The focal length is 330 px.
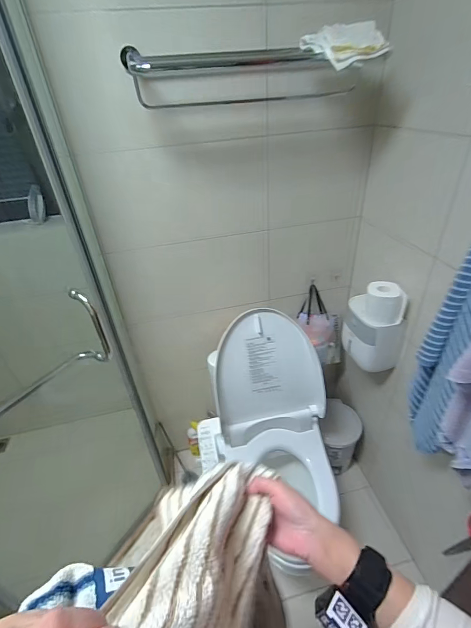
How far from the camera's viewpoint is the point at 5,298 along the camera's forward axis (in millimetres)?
1791

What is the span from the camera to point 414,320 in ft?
3.500

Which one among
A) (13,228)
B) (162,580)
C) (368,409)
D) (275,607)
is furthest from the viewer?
(13,228)

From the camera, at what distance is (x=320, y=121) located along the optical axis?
1.027m

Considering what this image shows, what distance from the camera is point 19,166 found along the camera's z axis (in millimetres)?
1511

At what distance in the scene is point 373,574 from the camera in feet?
1.157

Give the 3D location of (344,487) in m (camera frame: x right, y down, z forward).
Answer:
(0.550, 0.872, 1.639)

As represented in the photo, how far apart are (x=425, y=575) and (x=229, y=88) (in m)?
1.817

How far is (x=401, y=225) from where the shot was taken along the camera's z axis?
1.063m

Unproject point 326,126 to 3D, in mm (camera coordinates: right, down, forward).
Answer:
(288, -598, 1037)

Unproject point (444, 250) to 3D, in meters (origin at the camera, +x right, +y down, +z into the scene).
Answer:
(0.572, -0.174, 0.889)

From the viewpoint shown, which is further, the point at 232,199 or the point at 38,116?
the point at 232,199

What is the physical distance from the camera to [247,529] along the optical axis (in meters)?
0.368

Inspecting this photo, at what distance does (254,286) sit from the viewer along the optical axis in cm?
134.4

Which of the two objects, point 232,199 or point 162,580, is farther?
point 232,199

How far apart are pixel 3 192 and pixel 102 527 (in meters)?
1.780

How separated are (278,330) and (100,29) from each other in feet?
3.300

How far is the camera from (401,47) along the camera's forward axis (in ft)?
3.083

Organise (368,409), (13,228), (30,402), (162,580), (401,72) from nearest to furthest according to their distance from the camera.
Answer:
(162,580) → (401,72) → (368,409) → (13,228) → (30,402)

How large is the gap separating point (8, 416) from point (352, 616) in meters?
2.259

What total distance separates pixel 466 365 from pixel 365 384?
0.773 metres

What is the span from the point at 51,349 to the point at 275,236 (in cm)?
159.1

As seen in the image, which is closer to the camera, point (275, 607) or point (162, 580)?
point (162, 580)
